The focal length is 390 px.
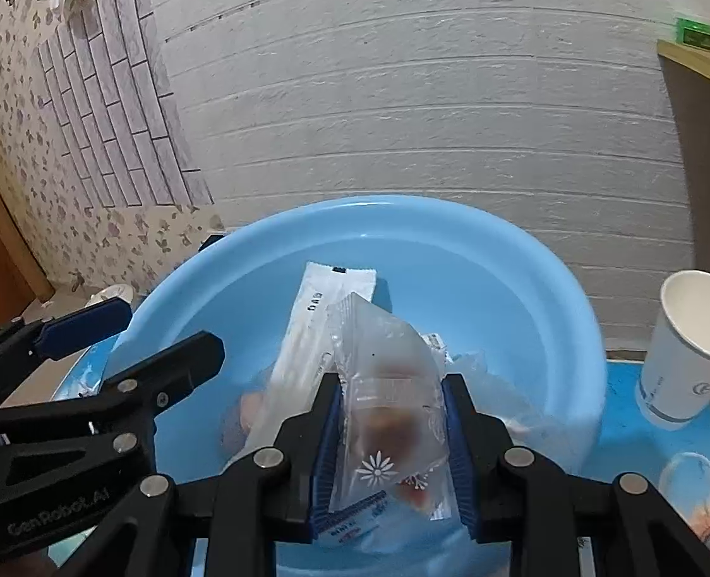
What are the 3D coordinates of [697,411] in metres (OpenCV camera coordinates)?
(0.207, 0.078, 0.158)

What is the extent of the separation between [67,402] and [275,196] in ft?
2.43

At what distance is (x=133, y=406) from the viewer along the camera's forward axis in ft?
0.35

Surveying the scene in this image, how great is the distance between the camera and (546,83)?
467 mm

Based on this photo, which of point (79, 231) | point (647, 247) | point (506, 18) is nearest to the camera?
point (506, 18)

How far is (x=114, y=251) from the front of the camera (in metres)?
1.20

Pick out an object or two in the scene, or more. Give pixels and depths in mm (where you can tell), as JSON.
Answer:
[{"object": "white paper cup", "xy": [699, 349], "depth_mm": 131}, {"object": "long white packet", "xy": [321, 304], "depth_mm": 257}, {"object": "clear snack packet", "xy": [383, 418]}, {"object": "light blue basin", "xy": [515, 266], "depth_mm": 204}]

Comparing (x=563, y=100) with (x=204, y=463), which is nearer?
(x=204, y=463)

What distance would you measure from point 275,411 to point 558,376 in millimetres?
142

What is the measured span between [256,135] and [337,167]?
0.18 metres

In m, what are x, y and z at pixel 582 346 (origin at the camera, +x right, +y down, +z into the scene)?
(0.094, 0.025, 0.139)

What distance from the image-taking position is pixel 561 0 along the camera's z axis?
37.0 cm

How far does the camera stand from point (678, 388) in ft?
0.51

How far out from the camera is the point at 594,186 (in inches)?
21.27

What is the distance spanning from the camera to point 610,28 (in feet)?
1.20

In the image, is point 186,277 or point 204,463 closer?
point 204,463

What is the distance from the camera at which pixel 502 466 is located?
0.233 feet

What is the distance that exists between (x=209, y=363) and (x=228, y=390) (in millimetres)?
121
